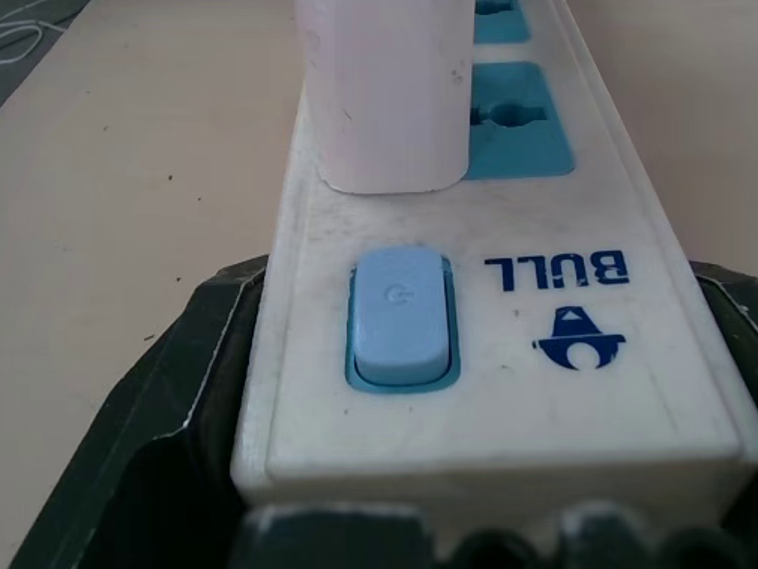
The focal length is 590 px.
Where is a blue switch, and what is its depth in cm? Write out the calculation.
Position in the image: (400, 314)
Edge pixels: (348, 318), (449, 318)
Apparent size = 449 - 348 = 101 px
Actual size ~ 1.2 cm
Distance from the camera = focal length * actual size / apparent size = 590 * 1.2 / 101 = 7.0 cm
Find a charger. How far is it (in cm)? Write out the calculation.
Position in the image: (383, 23)
Edge pixels: (297, 25), (473, 25)
Apparent size = 473 - 297 = 176 px
Actual size ~ 2.3 cm
Distance from the camera = focal length * actual size / apparent size = 590 * 2.3 / 176 = 7.7 cm
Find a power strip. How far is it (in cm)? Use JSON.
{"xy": [592, 308], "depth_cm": 7.3}
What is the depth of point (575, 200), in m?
0.086
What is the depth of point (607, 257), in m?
0.078
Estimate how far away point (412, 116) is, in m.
0.082
